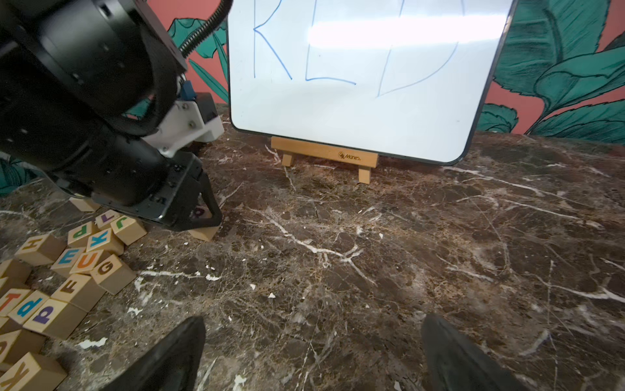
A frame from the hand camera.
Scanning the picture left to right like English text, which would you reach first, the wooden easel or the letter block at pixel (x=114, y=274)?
the letter block
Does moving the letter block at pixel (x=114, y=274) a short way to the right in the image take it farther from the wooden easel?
no
